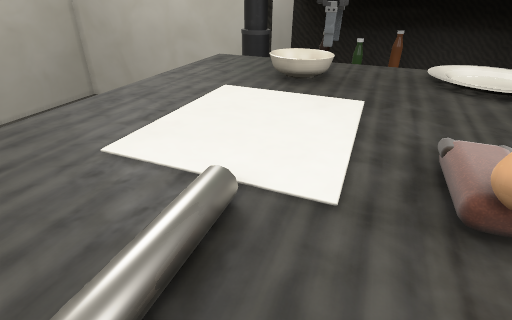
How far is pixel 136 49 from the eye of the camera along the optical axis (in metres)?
2.751

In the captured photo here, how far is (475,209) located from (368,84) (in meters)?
0.478

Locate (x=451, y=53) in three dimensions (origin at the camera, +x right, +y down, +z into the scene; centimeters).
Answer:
(116.4, -63.4, 179.6)

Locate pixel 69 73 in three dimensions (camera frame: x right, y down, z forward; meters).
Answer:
(-1.777, -0.824, 2.874)

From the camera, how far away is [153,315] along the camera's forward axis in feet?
0.586

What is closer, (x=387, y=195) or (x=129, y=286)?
(x=129, y=286)

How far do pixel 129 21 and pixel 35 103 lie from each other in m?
1.086

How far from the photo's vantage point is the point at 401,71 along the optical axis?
2.560 ft

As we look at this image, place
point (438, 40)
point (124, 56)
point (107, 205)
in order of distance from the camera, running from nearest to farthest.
point (107, 205) → point (438, 40) → point (124, 56)

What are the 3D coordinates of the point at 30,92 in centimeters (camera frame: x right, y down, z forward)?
(-192.2, -57.5, 257.1)

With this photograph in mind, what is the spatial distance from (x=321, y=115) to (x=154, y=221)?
0.338 metres

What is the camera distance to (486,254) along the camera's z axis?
225mm

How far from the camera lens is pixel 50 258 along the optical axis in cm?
21.6

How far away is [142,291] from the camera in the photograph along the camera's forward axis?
0.533 feet

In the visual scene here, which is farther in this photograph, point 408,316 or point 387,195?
point 387,195

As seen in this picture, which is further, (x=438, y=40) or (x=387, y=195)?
(x=438, y=40)

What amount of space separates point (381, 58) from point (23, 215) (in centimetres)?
207.9

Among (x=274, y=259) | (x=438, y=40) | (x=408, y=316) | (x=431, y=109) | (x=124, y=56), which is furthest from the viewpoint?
(x=124, y=56)

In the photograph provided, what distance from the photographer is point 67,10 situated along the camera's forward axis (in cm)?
274.7

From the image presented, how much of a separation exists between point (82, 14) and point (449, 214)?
338.4cm

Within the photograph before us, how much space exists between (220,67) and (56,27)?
8.829ft

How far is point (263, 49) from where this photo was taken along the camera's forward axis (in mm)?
1255

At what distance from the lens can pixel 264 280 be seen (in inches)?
7.94
